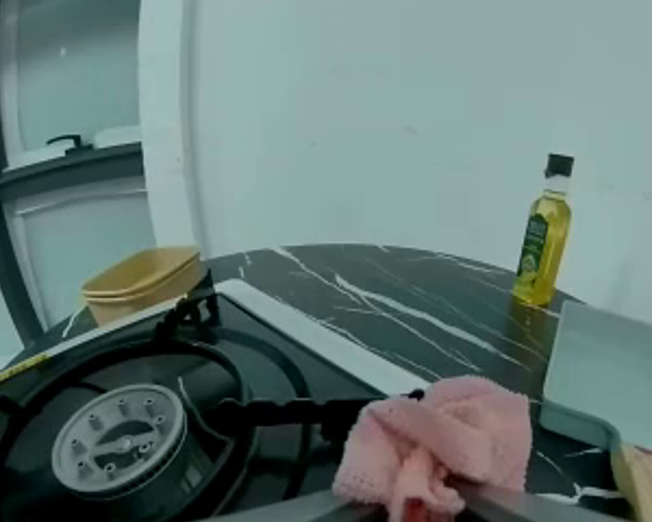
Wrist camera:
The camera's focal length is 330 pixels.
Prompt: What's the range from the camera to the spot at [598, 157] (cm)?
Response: 57.8

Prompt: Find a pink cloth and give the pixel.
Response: [437, 449]

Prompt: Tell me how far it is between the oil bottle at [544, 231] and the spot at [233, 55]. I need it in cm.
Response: 79.8

